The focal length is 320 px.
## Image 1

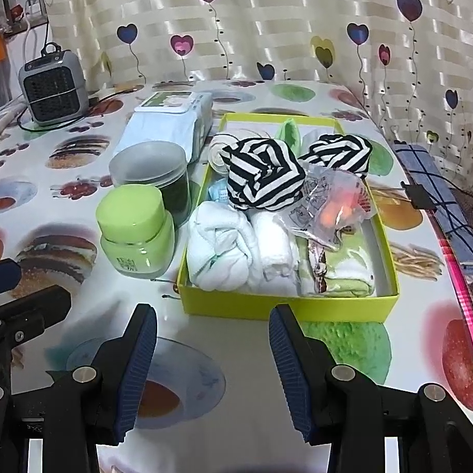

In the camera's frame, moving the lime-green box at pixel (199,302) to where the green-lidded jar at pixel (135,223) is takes 43 mm to the left, 54 mm up and 0 mm forward.
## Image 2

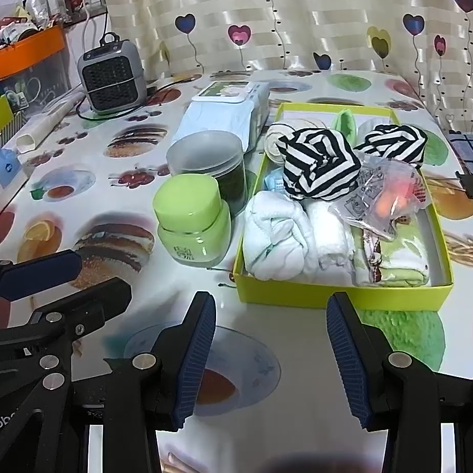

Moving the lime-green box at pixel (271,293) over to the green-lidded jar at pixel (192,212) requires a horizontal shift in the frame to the left.
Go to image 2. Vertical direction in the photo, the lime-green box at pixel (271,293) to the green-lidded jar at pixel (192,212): up.
